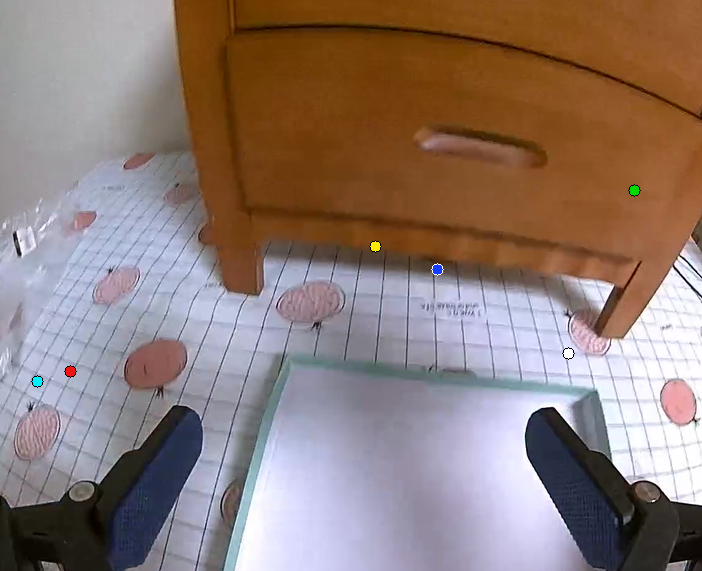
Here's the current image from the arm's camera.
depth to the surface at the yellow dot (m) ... 0.353
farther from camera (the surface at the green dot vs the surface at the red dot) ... surface at the red dot
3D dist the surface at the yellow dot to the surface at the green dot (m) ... 0.243
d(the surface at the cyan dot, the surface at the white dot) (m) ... 0.602
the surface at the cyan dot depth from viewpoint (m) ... 0.320
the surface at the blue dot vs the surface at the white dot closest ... surface at the white dot
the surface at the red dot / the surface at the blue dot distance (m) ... 0.450
